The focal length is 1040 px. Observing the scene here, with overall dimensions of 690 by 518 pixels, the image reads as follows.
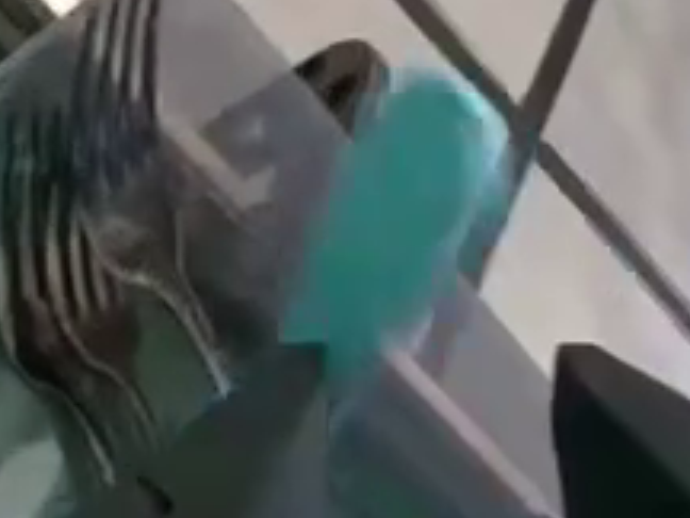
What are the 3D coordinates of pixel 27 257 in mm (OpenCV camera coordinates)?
(-61, 0, 201)

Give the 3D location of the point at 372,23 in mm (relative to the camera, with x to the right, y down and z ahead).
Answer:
(47, -400, 1761)

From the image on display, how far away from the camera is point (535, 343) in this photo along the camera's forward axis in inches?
70.76

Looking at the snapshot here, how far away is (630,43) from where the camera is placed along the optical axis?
94.06 inches

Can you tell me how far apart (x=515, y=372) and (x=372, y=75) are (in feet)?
0.324

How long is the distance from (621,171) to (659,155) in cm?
18.9

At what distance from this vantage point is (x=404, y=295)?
12.4cm

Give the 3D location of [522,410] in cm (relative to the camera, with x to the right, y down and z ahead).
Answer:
(4.5, 3.8, 26.8)

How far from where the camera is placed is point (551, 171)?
1998 mm

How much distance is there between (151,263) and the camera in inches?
8.49

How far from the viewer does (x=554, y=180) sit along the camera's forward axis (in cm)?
199.9

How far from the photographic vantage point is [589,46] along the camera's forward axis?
2.242 m

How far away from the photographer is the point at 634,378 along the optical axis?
9.6 centimetres

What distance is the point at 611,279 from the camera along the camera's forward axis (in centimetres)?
201.8

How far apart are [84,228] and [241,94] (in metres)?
0.044
